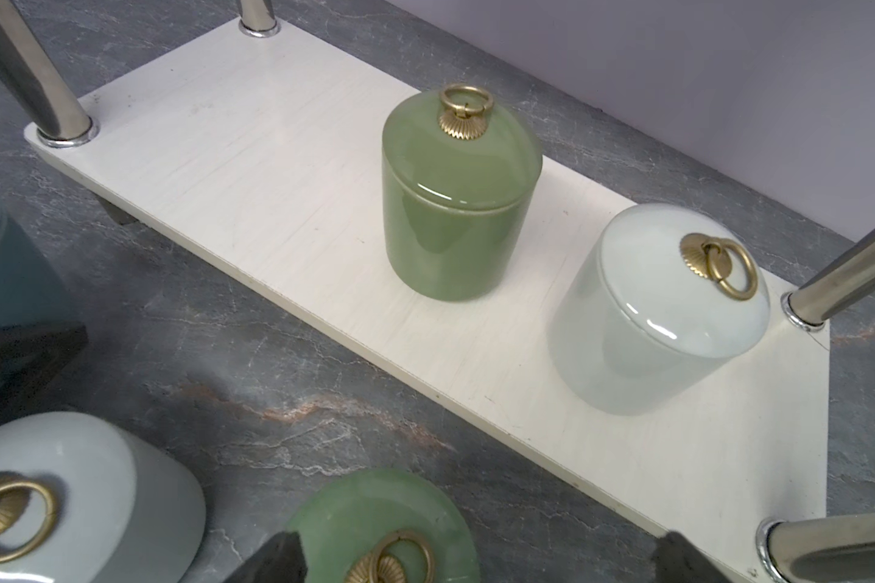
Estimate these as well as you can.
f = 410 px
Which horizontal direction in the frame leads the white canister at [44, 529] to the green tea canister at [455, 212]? Right.
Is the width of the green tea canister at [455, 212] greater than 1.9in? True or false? True.
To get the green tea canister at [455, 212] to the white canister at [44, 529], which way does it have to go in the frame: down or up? Down.
